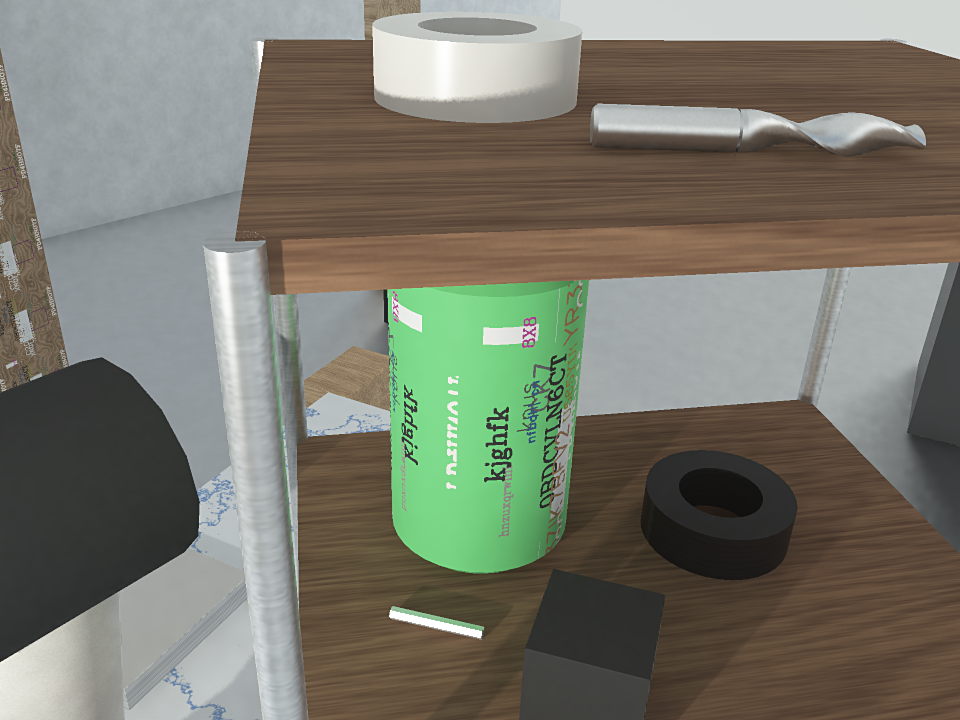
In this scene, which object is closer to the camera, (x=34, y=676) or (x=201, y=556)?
(x=34, y=676)

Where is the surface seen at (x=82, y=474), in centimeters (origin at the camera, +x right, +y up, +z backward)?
(-12.7, -3.7, -28.5)

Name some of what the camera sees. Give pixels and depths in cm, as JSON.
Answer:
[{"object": "jar", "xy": [484, 419], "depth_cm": 29.0}]

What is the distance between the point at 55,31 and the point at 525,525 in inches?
134.65

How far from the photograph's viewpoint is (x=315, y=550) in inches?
13.31

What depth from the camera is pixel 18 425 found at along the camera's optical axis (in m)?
0.284

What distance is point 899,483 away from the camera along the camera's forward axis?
2.136 metres

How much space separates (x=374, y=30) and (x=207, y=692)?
0.626 metres

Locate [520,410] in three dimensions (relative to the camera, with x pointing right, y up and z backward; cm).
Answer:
(1.3, -1.6, -29.1)

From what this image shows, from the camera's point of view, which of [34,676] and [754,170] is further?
[34,676]

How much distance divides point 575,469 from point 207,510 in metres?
0.626

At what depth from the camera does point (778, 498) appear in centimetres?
34.4

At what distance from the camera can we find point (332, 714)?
0.273 m

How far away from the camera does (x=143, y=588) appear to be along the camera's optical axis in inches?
30.72

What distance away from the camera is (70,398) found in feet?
0.977

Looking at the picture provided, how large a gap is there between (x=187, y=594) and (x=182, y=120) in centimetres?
321.4

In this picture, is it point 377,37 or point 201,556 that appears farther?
point 201,556

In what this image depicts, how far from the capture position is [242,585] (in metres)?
0.794
